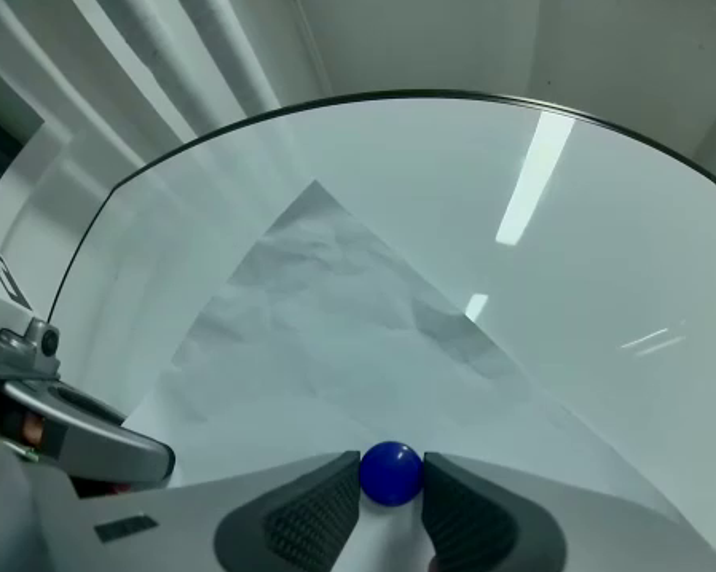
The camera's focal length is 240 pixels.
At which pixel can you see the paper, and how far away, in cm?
column 338, row 317, 13.5cm
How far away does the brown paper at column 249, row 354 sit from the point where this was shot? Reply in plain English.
I don't see any brown paper in this image.
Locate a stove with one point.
I don't see the stove anywhere in the frame.
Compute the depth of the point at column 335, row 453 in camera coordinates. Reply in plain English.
The point at column 335, row 453 is at a depth of 10.1cm.
